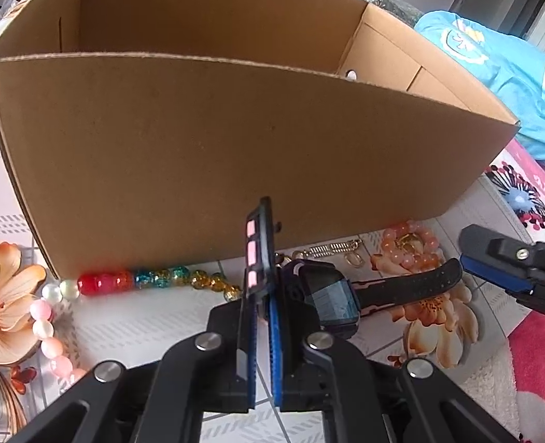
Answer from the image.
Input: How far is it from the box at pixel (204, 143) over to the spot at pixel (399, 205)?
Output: 0.145 meters
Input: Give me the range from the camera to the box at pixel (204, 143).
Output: 0.095 meters
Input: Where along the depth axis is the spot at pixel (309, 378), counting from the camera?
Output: 0.072 meters
